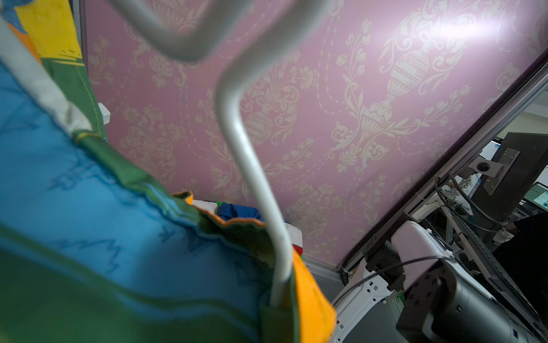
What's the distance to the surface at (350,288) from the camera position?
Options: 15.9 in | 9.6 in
15.9 in
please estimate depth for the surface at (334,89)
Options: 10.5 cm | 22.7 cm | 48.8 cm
48.8 cm
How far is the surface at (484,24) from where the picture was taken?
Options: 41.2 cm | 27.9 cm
41.2 cm
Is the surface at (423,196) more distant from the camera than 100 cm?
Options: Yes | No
No
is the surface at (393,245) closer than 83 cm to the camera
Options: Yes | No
Yes
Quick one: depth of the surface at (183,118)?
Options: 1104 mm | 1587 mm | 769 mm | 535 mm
535 mm
